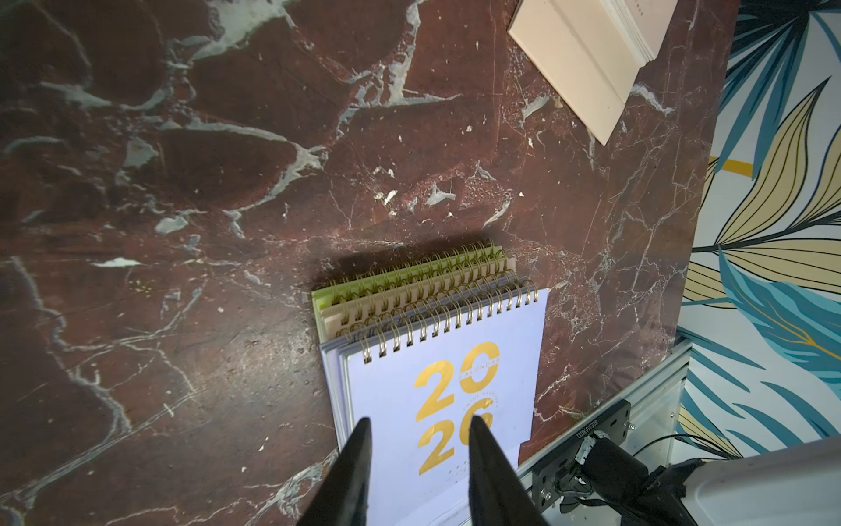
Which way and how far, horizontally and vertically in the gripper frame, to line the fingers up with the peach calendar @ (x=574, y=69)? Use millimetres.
right by 131 millimetres, up by 112 millimetres

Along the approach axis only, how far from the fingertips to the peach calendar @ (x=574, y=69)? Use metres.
about 0.230 metres

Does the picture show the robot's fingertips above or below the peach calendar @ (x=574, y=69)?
below

